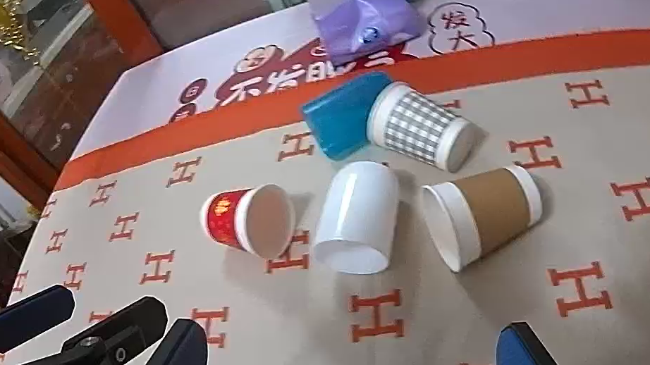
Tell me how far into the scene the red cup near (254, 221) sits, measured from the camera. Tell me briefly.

The depth is 40.4 cm.

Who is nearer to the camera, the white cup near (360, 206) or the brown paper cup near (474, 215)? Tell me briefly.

The nearer one is the brown paper cup.

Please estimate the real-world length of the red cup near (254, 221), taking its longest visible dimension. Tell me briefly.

It comes to about 9.5 cm.

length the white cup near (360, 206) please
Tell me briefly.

Roughly 10.5 cm.

